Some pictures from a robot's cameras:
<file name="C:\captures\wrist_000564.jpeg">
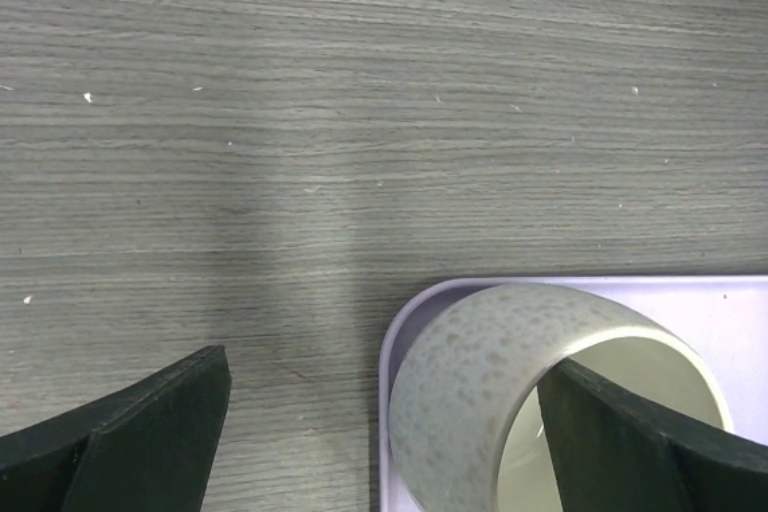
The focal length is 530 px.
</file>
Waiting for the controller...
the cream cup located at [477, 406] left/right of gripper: Right.
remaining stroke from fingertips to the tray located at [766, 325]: 74 millimetres.
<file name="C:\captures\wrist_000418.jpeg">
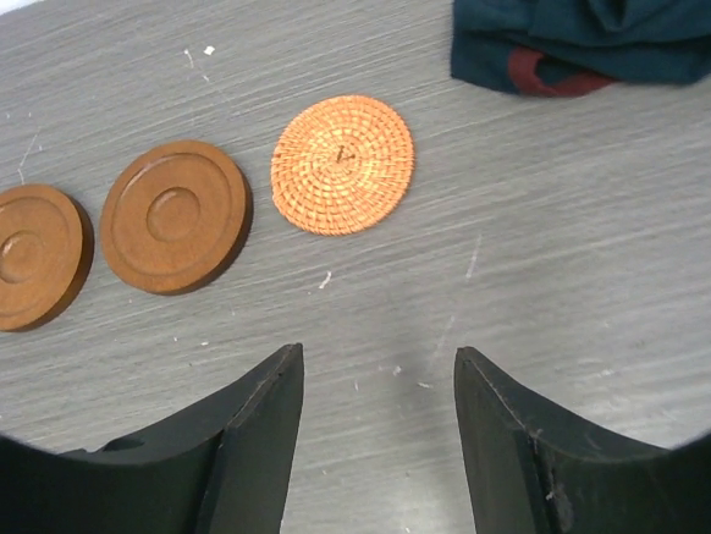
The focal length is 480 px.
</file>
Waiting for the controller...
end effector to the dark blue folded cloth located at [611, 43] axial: 190 millimetres.
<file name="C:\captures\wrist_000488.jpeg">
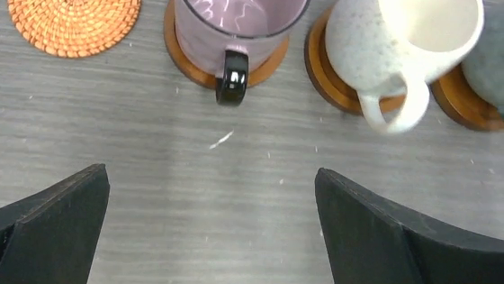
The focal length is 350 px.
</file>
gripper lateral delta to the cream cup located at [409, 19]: 153 millimetres right.
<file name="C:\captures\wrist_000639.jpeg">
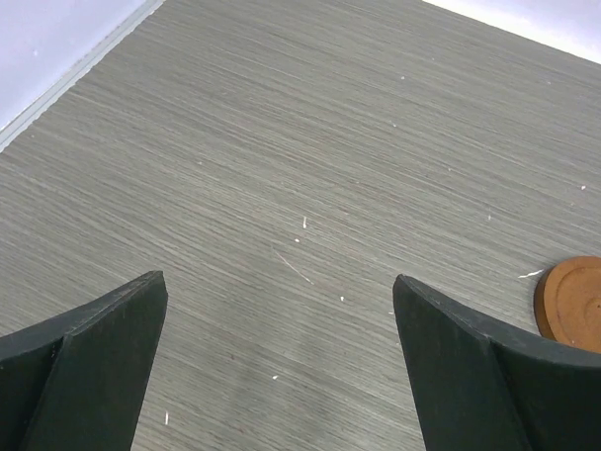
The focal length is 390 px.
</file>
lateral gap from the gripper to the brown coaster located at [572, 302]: 219 millimetres right.
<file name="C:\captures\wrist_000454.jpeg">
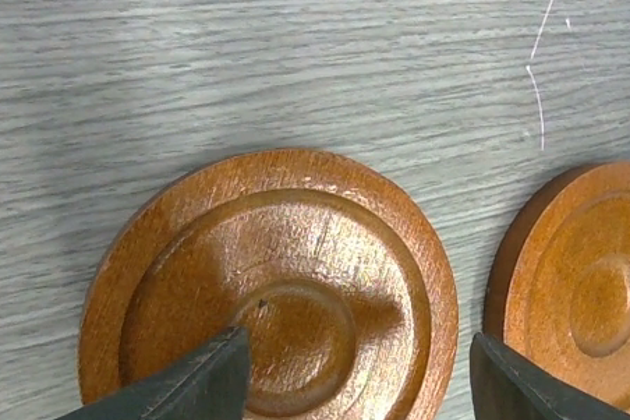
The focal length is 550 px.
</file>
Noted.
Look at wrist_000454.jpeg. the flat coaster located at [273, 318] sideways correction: 22 millimetres left.
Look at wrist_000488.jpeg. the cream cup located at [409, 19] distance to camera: 273 millimetres.
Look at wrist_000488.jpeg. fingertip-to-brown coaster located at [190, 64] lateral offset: 20 millimetres left.
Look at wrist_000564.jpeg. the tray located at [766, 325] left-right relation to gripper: Right.
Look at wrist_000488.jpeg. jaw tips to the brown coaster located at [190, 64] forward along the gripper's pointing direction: 146 millimetres.
